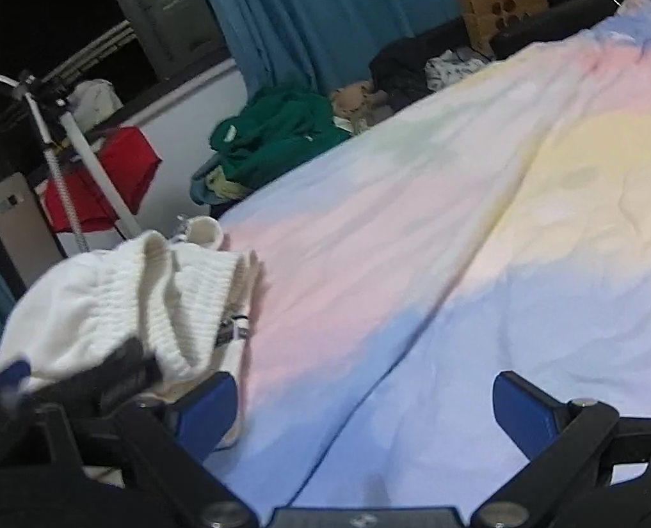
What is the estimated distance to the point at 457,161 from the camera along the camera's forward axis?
528mm

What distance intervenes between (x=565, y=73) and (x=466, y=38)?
4.249ft

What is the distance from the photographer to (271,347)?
0.410 meters

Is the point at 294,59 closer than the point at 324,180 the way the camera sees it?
No

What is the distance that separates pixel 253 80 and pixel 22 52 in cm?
119.2

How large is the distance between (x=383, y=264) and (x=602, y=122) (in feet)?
1.016

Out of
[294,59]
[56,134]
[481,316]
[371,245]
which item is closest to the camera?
[481,316]

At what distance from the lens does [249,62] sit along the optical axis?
5.446 feet

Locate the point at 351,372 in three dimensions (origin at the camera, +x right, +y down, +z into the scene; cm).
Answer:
(1.8, 7.7, 33.4)

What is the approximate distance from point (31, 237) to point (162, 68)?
96.6 cm

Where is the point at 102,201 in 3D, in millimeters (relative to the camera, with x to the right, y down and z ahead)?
(-742, -209, 1451)

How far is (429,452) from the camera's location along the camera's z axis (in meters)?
0.245

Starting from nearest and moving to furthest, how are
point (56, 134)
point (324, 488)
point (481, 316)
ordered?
point (324, 488) → point (481, 316) → point (56, 134)

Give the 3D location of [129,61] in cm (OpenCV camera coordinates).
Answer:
(-88.0, -89.0, 184.6)

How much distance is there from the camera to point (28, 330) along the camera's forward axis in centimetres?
38.5

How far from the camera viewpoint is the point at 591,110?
0.493 m

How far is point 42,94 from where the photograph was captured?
104.5cm

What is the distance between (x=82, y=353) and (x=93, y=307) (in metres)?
0.042

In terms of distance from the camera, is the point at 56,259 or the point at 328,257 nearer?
the point at 328,257

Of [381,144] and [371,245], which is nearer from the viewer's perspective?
[371,245]

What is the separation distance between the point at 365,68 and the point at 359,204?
4.657 ft

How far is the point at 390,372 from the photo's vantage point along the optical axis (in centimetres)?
31.8

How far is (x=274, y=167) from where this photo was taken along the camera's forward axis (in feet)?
4.601
